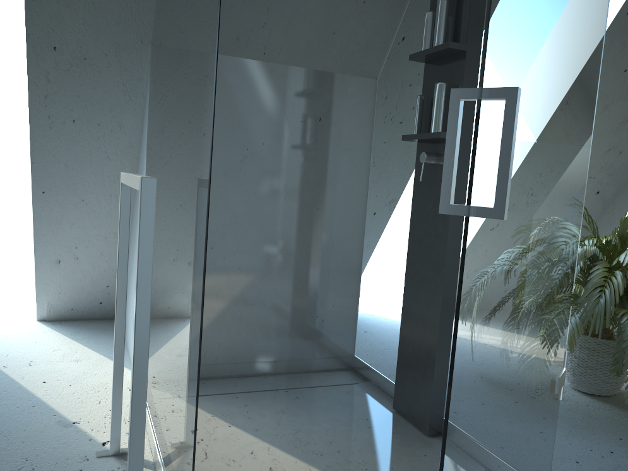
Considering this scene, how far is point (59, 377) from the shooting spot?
7.54ft

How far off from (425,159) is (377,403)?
3.33 ft

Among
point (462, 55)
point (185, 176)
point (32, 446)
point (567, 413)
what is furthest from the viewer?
point (567, 413)

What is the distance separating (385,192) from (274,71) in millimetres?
705

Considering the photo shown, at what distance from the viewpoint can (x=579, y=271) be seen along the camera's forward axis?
243 centimetres

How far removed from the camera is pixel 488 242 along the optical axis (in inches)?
29.0

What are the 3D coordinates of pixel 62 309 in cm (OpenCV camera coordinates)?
(-138, 40, 307)

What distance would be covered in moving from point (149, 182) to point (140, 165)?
1.44 meters

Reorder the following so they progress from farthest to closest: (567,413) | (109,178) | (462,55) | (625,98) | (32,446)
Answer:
(625,98) > (109,178) > (567,413) > (462,55) > (32,446)

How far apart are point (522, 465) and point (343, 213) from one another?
1.58 meters

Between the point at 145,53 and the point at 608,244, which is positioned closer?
the point at 145,53

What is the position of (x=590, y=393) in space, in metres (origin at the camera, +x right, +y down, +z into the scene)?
(1.26, 0.72, 2.56)

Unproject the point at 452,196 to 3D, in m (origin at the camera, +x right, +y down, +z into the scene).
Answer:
(0.17, -0.05, 0.68)

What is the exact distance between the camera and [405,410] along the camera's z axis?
7.06ft

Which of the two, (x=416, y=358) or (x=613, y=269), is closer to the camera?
(x=416, y=358)

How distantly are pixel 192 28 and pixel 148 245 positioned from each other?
575 millimetres

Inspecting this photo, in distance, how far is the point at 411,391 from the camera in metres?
2.12

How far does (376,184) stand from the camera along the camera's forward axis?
2.55 m

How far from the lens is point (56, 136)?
235cm

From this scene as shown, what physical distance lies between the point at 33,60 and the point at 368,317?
1.74 metres

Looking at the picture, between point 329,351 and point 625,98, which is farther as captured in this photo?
point 625,98

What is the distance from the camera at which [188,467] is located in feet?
3.98

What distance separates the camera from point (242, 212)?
2.41 meters
